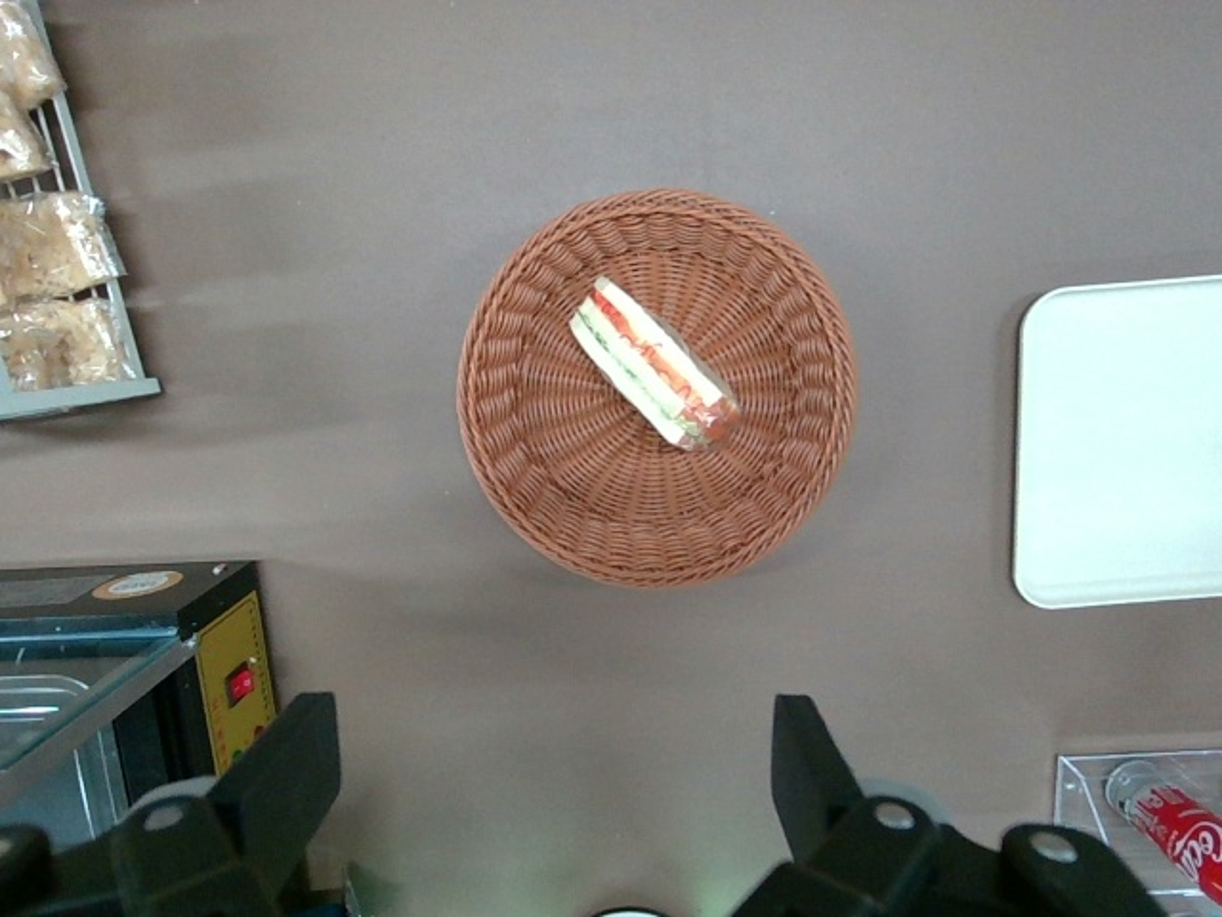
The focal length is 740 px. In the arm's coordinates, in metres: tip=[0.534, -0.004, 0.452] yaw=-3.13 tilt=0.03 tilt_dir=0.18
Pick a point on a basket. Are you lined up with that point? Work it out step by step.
Basket: at (625, 507)
Spot straight below the gripper: (612, 441)
Error right in the picture ≈ 0.010 m
Error up in the picture ≈ -0.054 m
Picture right, in the arm's axes = (cos(yaw), sin(yaw)) = (cos(-3.13), sin(-3.13)) = (-1.000, -0.012)
Picture up, in the arm's axes = (-sin(yaw), cos(yaw)) = (0.012, -1.000)
Move = error right × picture right + error up × picture up = 0.010 × (-1.000, -0.012) + (-0.054) × (0.012, -1.000) = (-0.011, 0.054) m
Target = tip + move = (0.534, -0.004) + (-0.011, 0.054) = (0.523, 0.050) m
Length of the move = √((-0.011)² + 0.054²) = 0.055 m
Lined up (within 0.02 m)? 0.055 ≥ 0.02, so no
